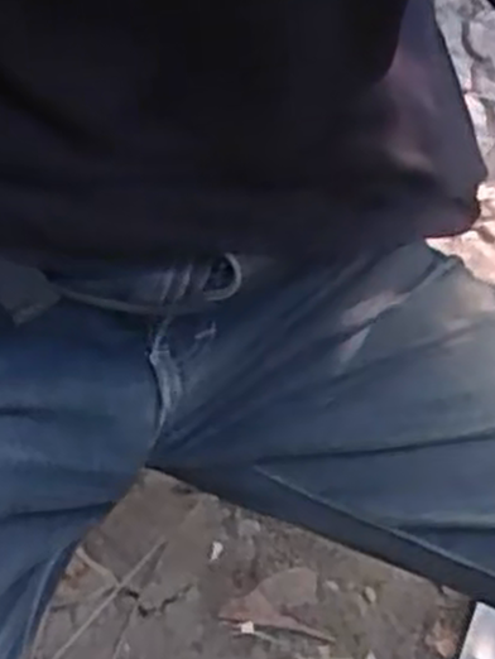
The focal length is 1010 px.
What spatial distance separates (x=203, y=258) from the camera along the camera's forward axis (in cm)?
46.5

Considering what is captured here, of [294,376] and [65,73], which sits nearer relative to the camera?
[65,73]

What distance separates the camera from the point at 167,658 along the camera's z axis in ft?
2.430

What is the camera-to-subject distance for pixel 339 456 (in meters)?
0.543

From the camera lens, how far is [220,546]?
0.795 metres

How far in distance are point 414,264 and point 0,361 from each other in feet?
0.765

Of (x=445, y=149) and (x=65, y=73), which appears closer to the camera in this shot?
(x=65, y=73)

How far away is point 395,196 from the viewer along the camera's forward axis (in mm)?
498

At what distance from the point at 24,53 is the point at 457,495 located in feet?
1.043

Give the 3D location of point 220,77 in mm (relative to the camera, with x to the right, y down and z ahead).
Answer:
(-11, -94, 386)

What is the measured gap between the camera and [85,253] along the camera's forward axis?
44.8 cm

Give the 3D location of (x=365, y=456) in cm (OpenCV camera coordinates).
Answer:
(6.2, 6.8, 54.3)

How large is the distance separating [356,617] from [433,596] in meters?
0.066

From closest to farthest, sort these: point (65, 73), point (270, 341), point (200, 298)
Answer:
point (65, 73) → point (200, 298) → point (270, 341)

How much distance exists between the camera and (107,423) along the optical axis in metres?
0.479

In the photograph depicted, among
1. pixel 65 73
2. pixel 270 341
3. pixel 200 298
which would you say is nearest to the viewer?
pixel 65 73

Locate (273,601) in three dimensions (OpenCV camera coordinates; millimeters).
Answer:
(20, 212, 781)

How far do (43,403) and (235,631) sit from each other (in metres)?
0.361

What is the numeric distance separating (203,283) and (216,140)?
0.078 metres

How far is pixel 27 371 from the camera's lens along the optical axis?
0.468m

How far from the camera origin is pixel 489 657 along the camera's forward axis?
763mm

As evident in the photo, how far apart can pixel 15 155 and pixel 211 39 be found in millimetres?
90
